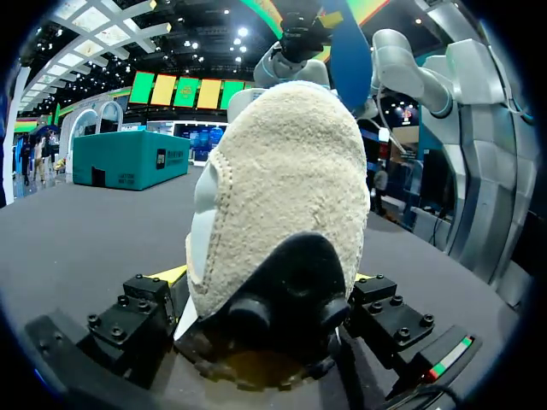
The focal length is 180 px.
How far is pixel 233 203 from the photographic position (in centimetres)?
5.5

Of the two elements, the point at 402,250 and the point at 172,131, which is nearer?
the point at 402,250

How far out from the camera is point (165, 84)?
4.391 metres

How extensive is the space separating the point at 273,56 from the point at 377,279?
46.7 centimetres

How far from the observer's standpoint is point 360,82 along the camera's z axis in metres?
0.234

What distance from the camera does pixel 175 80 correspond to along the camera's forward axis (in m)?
4.494

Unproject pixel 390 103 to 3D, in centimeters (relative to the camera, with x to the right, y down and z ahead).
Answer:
(411.7, -331.4, 428.2)

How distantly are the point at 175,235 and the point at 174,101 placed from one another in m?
6.419

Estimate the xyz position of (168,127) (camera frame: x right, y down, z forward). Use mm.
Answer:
(-3295, -2556, 5097)

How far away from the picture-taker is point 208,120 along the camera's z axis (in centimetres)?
546.4

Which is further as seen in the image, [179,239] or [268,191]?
[179,239]

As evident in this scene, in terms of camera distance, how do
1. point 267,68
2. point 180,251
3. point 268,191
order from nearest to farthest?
point 268,191 → point 180,251 → point 267,68

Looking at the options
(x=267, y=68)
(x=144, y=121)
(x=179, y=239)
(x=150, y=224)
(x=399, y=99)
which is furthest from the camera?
(x=144, y=121)

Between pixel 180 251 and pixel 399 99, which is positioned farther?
pixel 399 99

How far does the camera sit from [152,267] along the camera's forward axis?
0.127 metres

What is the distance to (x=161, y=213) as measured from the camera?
0.817 ft

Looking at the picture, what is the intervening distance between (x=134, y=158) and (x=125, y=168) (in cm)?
3.7

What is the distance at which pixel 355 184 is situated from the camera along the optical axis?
58 mm

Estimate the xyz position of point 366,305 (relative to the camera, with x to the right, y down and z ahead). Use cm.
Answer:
(4.4, 4.5, 6.2)

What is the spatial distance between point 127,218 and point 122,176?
8.03 inches

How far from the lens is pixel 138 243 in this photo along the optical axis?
156mm

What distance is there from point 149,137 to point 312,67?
1.473 ft

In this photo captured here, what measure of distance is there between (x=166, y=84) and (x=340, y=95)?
6.612 m
